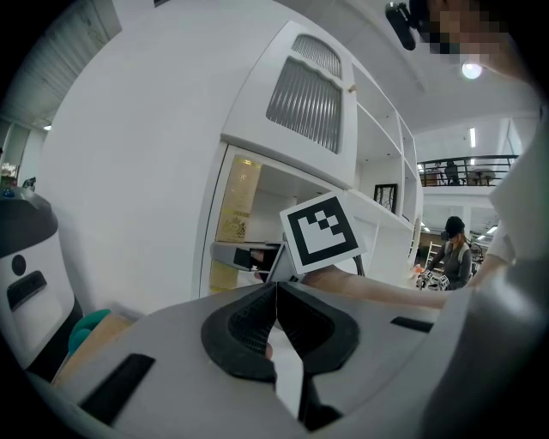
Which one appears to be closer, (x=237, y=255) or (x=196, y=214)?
(x=237, y=255)

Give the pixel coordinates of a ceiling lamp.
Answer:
(471, 70)

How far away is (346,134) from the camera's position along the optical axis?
26.1 centimetres

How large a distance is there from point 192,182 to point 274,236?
35.1 cm

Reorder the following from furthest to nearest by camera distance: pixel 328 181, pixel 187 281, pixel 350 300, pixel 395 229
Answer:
1. pixel 395 229
2. pixel 328 181
3. pixel 187 281
4. pixel 350 300

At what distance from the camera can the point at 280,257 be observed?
124 millimetres

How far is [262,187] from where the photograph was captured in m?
0.410

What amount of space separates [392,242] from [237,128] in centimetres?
99.1

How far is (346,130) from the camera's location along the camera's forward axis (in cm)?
26.1

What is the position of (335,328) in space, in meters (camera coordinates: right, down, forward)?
(0.027, 0.050, 0.045)

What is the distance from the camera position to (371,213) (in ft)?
1.472

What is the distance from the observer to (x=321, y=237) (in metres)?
0.111

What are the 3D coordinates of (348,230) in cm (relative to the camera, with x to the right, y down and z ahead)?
(6.4, 1.0, 10.4)

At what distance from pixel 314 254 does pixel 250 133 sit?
0.205 metres

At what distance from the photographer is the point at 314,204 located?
121 mm

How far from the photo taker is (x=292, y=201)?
498 mm

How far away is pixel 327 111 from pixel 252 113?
18.9 cm
